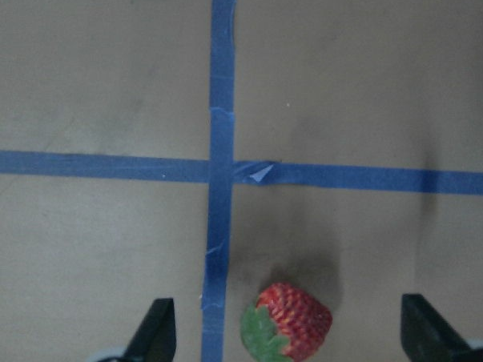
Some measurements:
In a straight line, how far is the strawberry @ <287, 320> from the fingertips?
1.4 cm
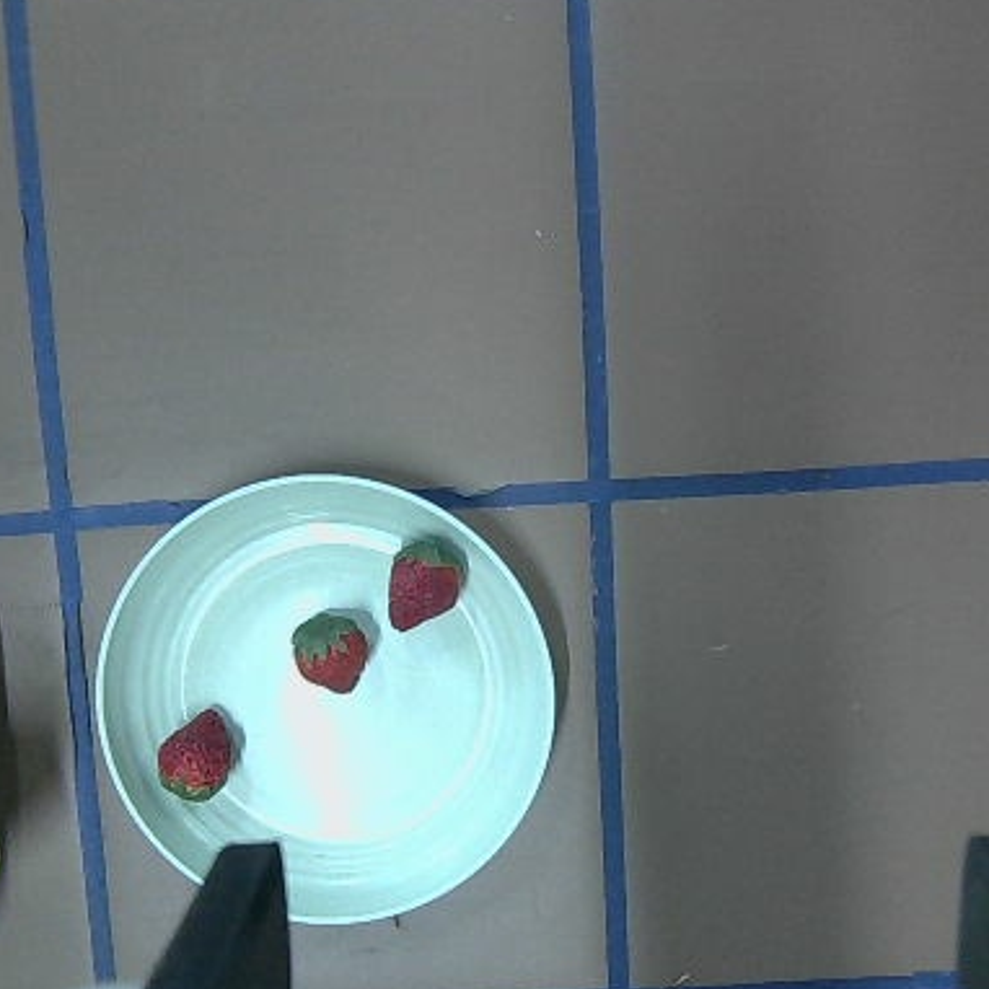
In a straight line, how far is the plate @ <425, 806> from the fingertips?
39.6 cm
